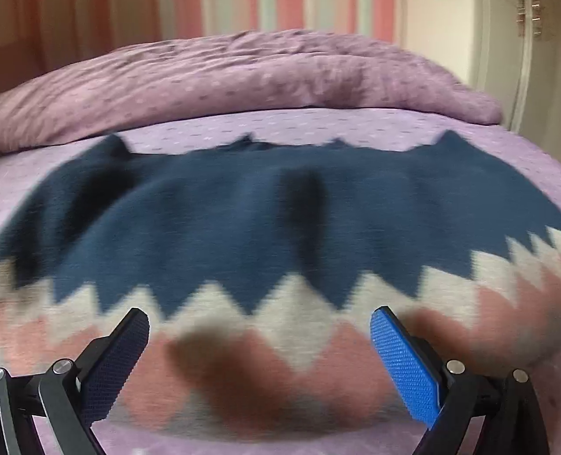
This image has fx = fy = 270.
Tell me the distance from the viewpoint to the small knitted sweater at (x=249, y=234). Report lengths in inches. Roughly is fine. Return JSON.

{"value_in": 7}

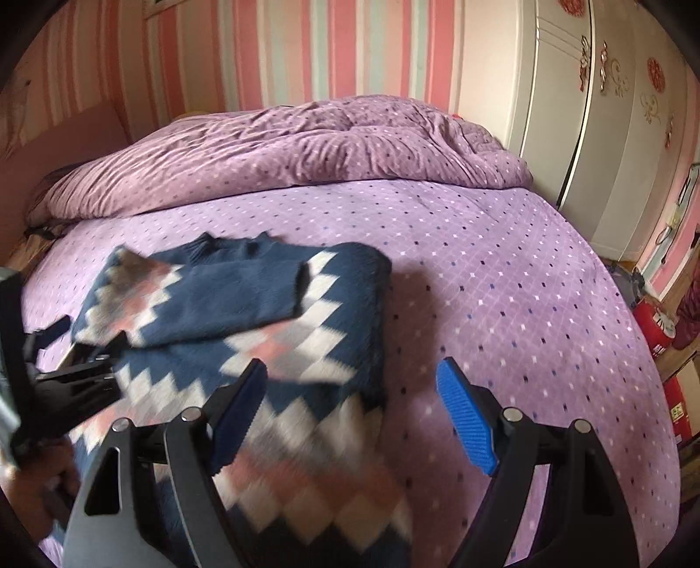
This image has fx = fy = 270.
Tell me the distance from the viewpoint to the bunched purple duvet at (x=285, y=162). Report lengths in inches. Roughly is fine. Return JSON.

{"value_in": 23}

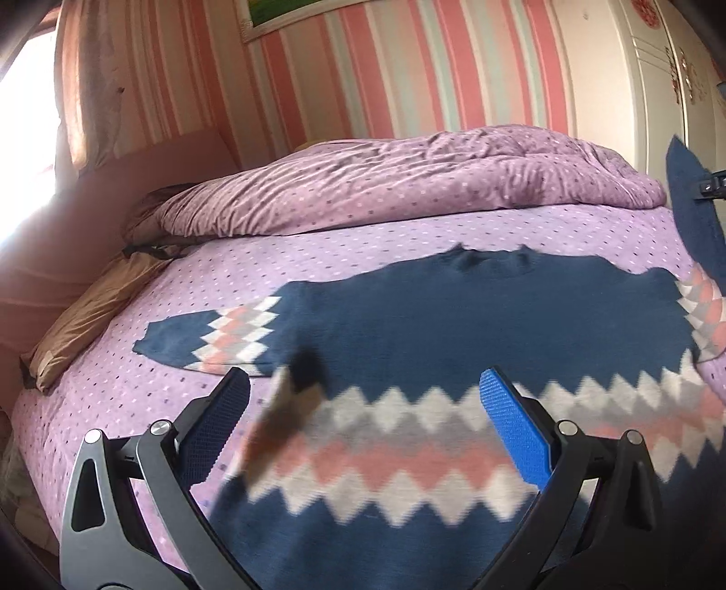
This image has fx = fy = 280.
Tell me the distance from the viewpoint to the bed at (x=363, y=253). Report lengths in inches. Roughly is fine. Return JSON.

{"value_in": 22}

